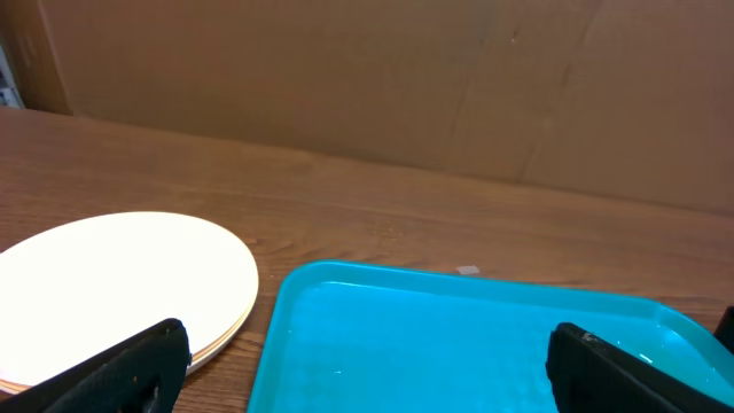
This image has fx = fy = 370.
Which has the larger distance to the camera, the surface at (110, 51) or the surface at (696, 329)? surface at (110, 51)
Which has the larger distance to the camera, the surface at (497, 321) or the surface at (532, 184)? surface at (532, 184)
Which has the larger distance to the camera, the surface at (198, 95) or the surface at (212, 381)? surface at (198, 95)
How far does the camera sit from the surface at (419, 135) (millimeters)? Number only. 604
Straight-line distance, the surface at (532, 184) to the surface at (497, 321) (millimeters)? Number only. 388
